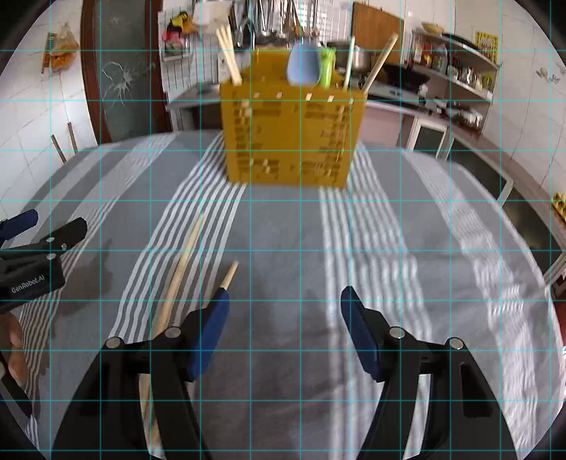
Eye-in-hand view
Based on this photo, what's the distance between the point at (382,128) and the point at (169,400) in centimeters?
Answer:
127.2 centimetres
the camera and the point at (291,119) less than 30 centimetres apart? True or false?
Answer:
true
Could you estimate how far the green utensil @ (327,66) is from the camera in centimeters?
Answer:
20.3 centimetres
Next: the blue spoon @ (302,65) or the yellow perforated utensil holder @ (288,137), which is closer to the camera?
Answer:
the blue spoon
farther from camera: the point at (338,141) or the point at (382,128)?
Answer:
the point at (382,128)
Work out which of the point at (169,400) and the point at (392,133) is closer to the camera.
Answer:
the point at (169,400)
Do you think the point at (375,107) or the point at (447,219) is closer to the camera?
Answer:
the point at (447,219)
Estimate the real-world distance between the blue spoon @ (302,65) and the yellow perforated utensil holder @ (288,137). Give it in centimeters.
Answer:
8.4 centimetres
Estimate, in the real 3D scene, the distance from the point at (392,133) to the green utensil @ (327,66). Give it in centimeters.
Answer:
106.6 centimetres
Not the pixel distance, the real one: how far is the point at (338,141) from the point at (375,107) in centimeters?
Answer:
94.7 centimetres
